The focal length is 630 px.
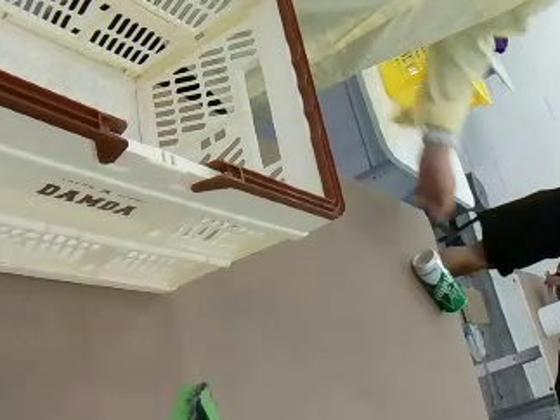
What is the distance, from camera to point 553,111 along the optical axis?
4.051 m

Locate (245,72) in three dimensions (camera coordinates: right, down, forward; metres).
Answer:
(-0.035, -0.132, 0.593)

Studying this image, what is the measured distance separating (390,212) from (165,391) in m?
0.693

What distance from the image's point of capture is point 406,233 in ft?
3.819

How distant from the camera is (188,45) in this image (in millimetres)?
638

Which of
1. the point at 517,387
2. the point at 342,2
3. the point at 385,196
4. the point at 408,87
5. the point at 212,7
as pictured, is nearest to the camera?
the point at 212,7

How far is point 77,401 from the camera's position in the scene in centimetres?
46.0

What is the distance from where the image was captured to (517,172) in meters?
4.165

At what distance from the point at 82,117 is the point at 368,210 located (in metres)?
0.795

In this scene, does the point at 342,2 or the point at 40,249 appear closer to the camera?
the point at 40,249

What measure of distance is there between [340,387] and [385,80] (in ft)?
3.274

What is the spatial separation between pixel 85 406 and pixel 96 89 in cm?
31.6

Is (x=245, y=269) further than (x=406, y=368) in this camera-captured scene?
No

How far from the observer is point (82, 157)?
12.77 inches

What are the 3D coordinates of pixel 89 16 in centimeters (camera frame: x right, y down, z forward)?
(-18.6, -18.3, 56.6)

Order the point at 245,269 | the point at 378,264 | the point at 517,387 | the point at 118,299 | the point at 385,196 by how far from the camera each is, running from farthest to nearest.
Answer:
the point at 517,387 → the point at 385,196 → the point at 378,264 → the point at 245,269 → the point at 118,299

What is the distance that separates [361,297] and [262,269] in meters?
0.231

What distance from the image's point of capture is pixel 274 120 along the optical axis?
0.553m

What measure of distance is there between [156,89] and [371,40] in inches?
14.94

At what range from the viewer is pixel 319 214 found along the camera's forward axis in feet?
1.558

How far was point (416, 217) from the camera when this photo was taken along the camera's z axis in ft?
4.090

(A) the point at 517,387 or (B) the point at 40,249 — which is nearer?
(B) the point at 40,249

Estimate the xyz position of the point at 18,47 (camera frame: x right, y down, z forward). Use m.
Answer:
(-0.248, -0.148, 0.542)
